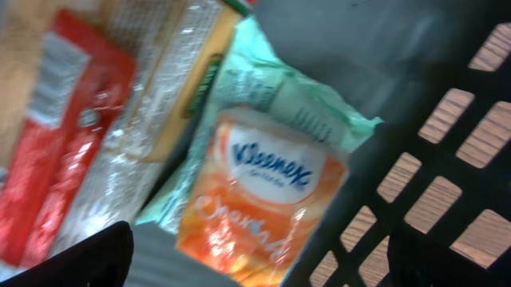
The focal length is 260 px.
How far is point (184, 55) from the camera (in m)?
0.097
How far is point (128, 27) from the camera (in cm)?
8.9
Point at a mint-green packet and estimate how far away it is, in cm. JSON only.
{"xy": [258, 83], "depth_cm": 12.0}
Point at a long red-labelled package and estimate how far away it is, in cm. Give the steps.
Location: (81, 95)
Endpoints: (21, 132), (96, 153)
Size in the image = √((96 - 21)² + (153 - 132)²) = 78 px
Physical size ≈ 3.0 cm
Distance from the camera = focal length × physical size / size in the image = 260 × 3.0 / 78 = 10.0 cm
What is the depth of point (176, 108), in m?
0.110
